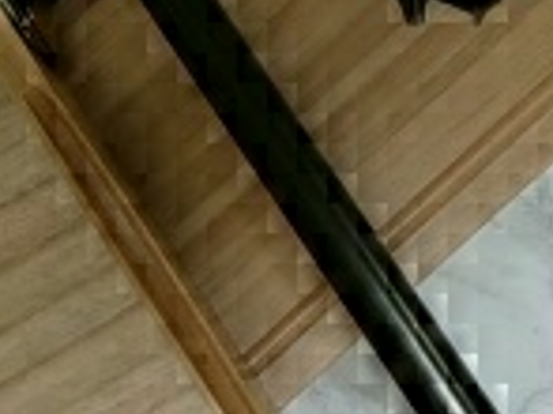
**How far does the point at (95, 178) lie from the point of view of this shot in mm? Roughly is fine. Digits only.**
358

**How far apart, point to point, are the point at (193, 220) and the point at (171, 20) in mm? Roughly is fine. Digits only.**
85

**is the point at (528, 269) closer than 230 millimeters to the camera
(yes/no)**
No

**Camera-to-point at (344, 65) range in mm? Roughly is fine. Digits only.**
447

